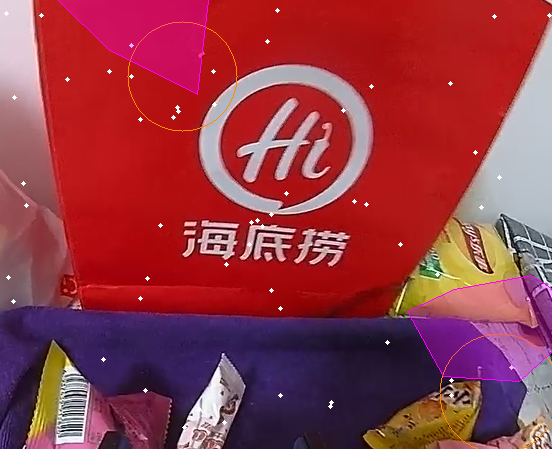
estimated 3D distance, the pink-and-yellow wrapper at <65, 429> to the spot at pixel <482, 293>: 0.339 m
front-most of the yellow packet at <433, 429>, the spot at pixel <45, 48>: The spot at pixel <45, 48>
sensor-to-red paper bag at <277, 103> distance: 0.193 m
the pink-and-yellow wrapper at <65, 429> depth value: 0.158 m
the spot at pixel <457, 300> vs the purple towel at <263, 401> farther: The spot at pixel <457, 300>
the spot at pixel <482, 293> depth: 0.352 m
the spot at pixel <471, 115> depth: 0.207 m
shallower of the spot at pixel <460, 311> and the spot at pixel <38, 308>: The spot at pixel <38, 308>
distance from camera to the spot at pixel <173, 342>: 0.258 m
